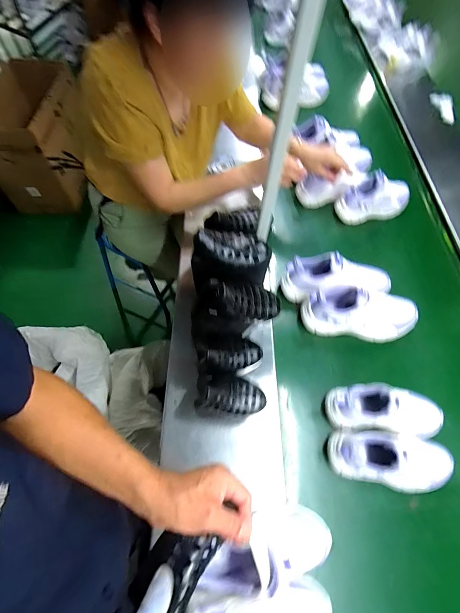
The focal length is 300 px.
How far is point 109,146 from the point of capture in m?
0.648

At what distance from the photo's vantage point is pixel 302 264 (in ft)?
2.360

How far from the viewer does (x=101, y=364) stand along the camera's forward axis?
1150 millimetres

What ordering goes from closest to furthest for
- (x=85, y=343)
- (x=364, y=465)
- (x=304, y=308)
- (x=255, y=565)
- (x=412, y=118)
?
(x=255, y=565), (x=364, y=465), (x=304, y=308), (x=85, y=343), (x=412, y=118)

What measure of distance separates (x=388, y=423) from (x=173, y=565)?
0.475m

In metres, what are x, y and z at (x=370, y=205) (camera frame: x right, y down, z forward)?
(0.416, -0.298, 0.874)

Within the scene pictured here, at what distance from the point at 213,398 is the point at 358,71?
5.975 feet

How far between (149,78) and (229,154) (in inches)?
12.54

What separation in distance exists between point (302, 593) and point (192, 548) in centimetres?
25.4

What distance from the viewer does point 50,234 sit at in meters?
1.821

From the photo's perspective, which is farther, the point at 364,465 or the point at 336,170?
the point at 336,170

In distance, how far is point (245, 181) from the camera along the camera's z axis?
774mm

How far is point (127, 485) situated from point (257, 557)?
0.295m

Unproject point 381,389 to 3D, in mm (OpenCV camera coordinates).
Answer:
(296, 162, 576)

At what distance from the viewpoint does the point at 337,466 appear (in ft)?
1.894

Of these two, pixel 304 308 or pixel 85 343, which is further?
pixel 85 343

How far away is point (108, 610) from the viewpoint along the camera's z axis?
10.92 inches

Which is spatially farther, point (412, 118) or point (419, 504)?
point (412, 118)

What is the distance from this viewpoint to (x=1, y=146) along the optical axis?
1435 mm

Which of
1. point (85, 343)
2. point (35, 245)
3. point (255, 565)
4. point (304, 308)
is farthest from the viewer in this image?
point (35, 245)

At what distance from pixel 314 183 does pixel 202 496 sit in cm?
85.9

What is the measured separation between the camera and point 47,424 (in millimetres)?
325

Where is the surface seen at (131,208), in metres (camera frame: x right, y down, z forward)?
(-0.309, -0.309, 0.930)
